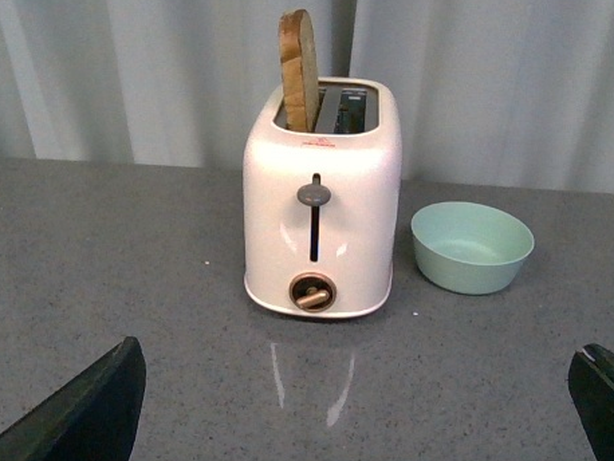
Which of point (416, 60) or point (447, 326) is the shorter distance from the camera?
=> point (447, 326)
Report the depth value at point (43, 99).
=> 71.3 cm
Distance from camera to point (150, 197): does it exceed 100 cm?
=> no
What's the distance between point (276, 452) and point (52, 98)?
=> 58.3 cm
